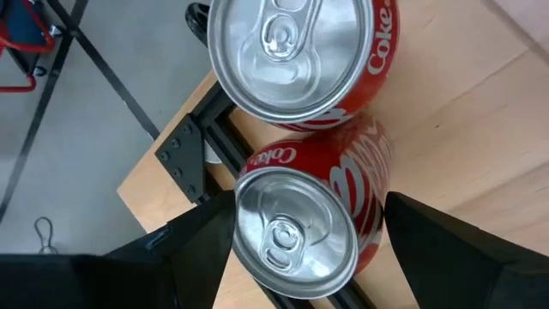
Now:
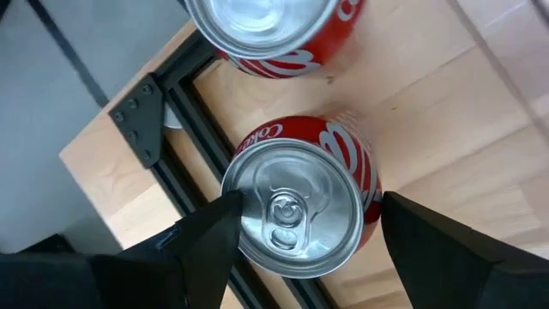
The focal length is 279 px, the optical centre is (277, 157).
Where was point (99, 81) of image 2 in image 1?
[144, 108]
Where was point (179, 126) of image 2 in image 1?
[219, 161]
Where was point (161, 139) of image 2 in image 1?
[204, 174]
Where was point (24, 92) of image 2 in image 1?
[84, 125]
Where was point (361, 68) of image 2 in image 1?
[397, 87]
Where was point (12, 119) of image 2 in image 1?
[77, 151]
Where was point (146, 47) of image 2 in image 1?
[183, 72]
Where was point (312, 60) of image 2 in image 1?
[346, 114]
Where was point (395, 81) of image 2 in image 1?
[437, 97]
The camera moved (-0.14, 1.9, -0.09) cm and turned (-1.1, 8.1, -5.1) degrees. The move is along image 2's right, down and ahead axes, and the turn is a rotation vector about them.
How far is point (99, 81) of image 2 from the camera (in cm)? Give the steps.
Match in image 1: (144, 108)
Lens distortion: small
Without the rotation = (144, 108) rotated by (1.1, -8.1, 5.1) degrees = (97, 84)
Parallax in y = 84 - 81 = 3 px, too small to triangulate
Estimated depth: about 136.1 cm
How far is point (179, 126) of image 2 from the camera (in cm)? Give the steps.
Match in image 1: (219, 161)
Lens distortion: small
Without the rotation = (219, 161) rotated by (1.1, -8.1, 5.1) degrees = (176, 149)
Parallax in y = 149 - 126 = 23 px
Pixels from centre = 149 - 157 = -8 px
Depth = (focal length * move down - pixels from centre * move ahead) / parallax = (279 * 1.9 - (-8) * (-0.09)) / 23 = (530.1 - 0.72) / 23 = 529.38 / 23 = 23.0 cm
